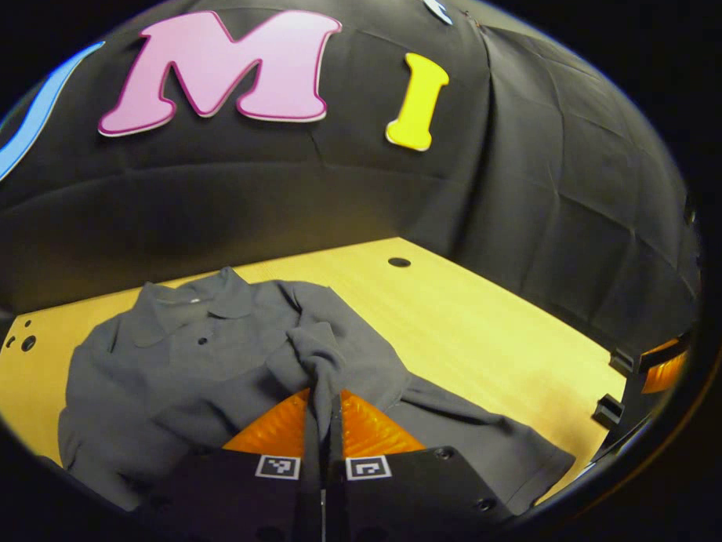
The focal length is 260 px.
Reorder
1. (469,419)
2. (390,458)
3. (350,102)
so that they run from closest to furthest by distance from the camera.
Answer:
(390,458) → (469,419) → (350,102)

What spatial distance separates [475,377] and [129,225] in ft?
1.949

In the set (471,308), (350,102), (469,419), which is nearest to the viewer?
(469,419)

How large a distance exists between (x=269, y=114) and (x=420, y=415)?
49.3cm

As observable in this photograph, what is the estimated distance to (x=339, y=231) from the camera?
0.583 m

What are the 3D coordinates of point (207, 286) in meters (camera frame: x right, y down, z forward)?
(-0.271, 0.030, 0.384)

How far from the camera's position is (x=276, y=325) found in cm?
33.5

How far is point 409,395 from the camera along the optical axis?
0.230 metres

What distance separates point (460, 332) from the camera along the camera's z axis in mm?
396

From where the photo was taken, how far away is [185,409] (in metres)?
0.165

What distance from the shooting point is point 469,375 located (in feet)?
0.995

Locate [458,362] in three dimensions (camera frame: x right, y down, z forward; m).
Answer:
(0.148, 0.149, 0.326)

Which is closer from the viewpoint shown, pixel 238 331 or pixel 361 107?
pixel 238 331

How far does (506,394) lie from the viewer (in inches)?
10.56

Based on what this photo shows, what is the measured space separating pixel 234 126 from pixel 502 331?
0.604 m

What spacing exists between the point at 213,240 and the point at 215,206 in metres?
0.079

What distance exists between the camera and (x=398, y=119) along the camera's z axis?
446mm

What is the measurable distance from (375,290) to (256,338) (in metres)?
0.248

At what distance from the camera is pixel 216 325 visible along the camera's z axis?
1.032 feet

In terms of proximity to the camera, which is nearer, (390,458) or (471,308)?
(390,458)

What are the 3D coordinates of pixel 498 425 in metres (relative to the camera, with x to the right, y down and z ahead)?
(0.157, 0.181, 0.189)

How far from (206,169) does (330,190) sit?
247 millimetres

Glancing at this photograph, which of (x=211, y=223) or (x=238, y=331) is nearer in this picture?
(x=238, y=331)
